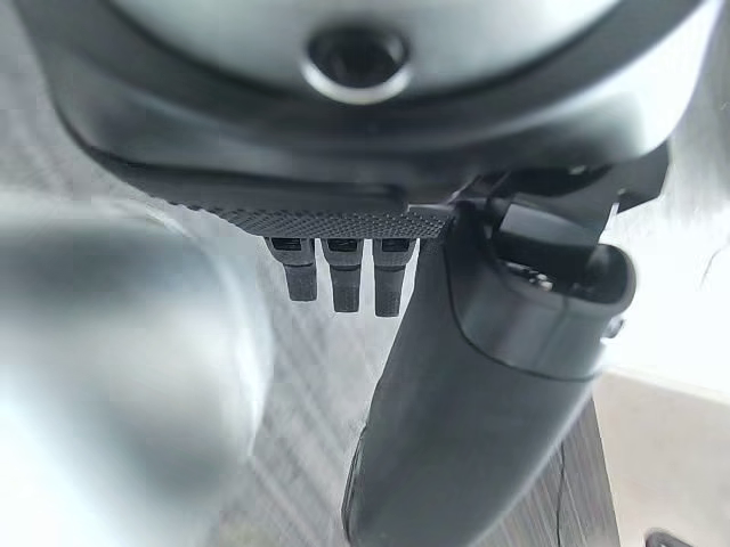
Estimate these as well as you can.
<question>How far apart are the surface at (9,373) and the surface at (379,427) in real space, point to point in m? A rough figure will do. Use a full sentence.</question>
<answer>The distance from the surface at (9,373) to the surface at (379,427) is 0.13 m.</answer>
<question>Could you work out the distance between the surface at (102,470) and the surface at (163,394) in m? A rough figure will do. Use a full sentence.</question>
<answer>The actual distance between the surface at (102,470) and the surface at (163,394) is close to 0.03 m.</answer>
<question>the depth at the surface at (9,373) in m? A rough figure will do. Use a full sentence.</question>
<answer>The z-distance from the camera to the surface at (9,373) is 0.11 m.</answer>
